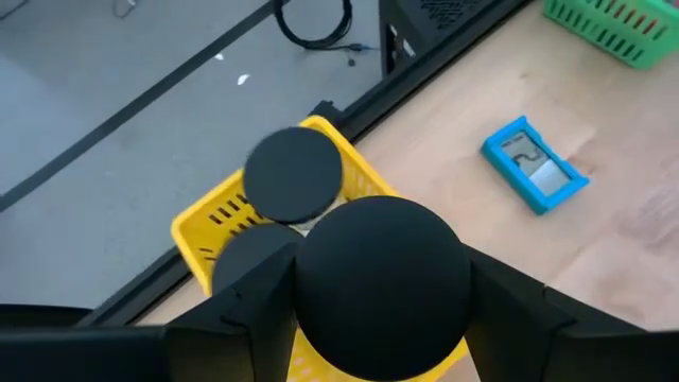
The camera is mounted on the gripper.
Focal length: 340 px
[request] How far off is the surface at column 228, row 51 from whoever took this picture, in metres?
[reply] Around 1.372 m.
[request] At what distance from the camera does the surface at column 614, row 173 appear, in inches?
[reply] Around 8.9 in.
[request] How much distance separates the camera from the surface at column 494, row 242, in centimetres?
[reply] Around 22.2 cm.
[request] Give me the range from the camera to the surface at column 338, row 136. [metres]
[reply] Around 0.199 m.
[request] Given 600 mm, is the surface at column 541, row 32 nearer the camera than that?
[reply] Yes.
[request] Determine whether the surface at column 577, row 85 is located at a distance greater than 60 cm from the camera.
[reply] No.
